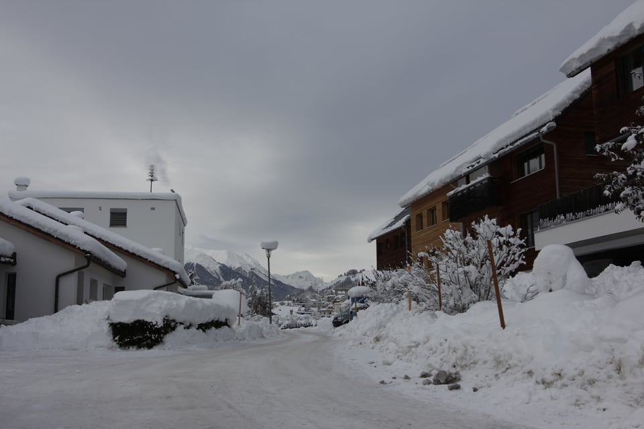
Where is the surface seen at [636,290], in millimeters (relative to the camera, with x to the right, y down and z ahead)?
(4358, 1053, 7441)

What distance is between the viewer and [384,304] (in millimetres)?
27797

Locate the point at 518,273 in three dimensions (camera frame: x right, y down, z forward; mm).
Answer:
(7964, 2382, 21828)

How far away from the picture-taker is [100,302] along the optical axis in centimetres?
1723

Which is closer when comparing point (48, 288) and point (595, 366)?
point (595, 366)

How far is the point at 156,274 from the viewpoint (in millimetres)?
26250

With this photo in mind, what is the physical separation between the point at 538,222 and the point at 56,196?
2811 centimetres

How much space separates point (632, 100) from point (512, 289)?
289 inches

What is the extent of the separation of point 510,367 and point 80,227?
71.5 feet

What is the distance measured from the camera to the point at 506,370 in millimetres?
7371

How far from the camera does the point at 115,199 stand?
34.5 metres

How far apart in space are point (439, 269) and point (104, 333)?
30.8 feet

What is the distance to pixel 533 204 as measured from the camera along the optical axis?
22.8 meters

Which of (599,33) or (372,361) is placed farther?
(599,33)

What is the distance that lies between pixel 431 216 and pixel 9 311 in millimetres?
22762

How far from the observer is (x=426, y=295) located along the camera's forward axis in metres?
14.5

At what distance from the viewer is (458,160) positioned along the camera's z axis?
99.8ft

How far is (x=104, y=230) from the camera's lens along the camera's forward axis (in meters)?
25.5

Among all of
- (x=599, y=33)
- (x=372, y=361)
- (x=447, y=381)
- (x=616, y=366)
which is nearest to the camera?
(x=616, y=366)

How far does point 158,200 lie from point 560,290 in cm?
2951

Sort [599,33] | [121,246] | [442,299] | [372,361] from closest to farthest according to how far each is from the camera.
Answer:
1. [372,361]
2. [442,299]
3. [599,33]
4. [121,246]

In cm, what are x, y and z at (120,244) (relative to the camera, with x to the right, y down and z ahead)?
(-942, 143, 2514)

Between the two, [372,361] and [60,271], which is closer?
[372,361]
